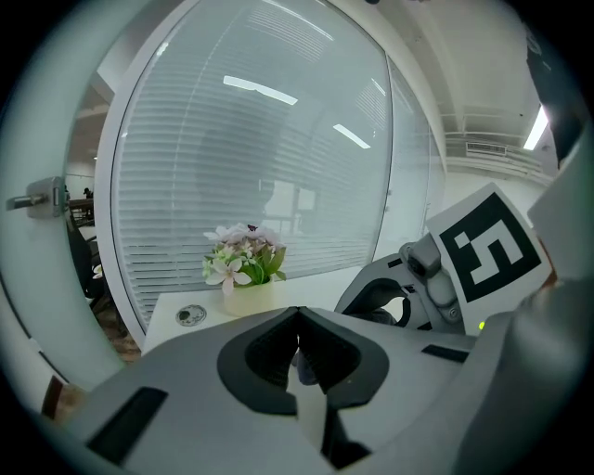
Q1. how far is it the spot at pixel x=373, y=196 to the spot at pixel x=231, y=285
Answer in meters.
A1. 0.70m

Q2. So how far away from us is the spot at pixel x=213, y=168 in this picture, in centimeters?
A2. 29cm

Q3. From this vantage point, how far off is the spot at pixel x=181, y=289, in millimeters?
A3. 310mm

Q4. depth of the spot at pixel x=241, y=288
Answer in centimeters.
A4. 26cm

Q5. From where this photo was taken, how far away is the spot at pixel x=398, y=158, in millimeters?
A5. 683mm

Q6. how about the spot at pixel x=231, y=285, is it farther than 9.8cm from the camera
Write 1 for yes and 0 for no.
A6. 1

